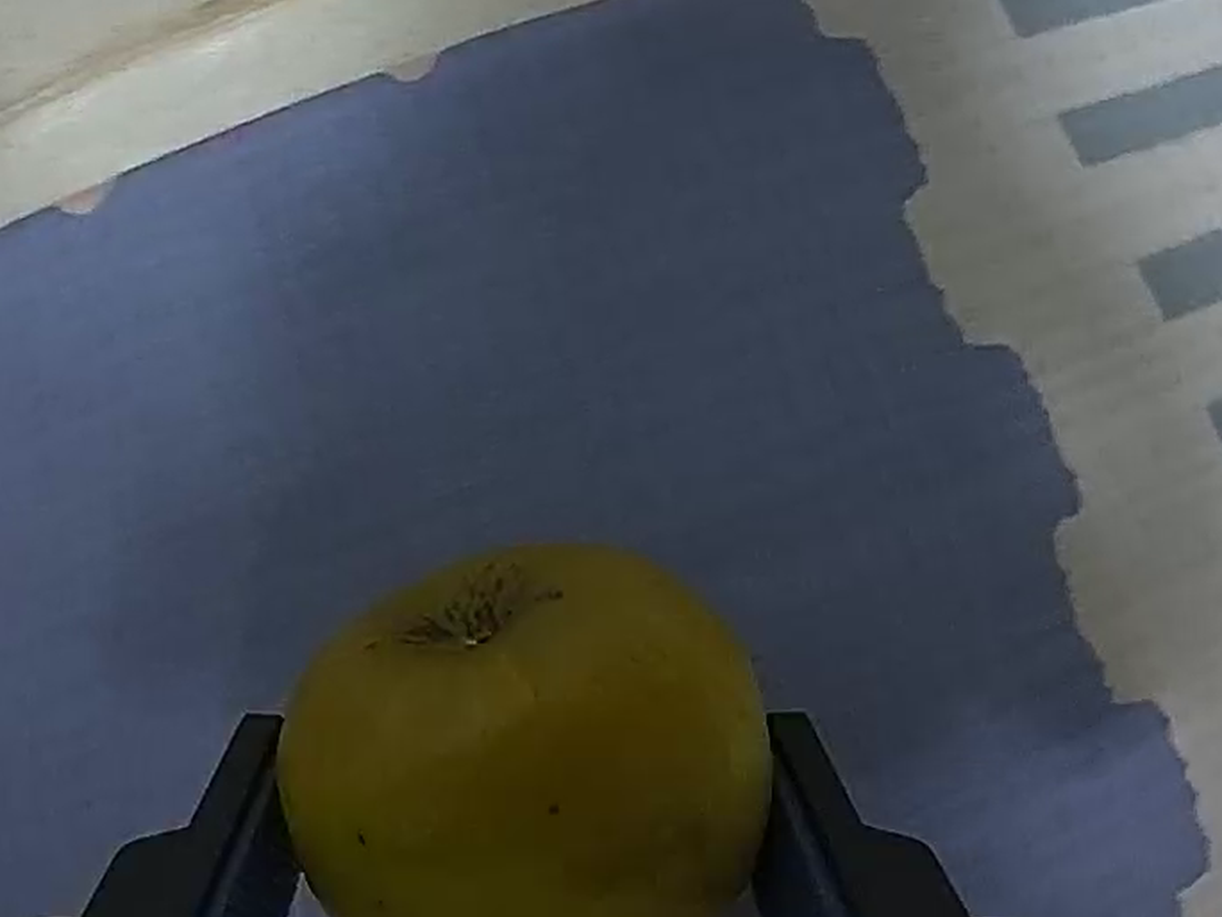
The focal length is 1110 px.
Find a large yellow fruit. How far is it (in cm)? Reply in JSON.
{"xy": [520, 765], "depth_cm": 9.3}
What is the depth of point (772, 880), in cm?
10.3
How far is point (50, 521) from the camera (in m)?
0.15
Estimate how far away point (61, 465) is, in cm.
15.4
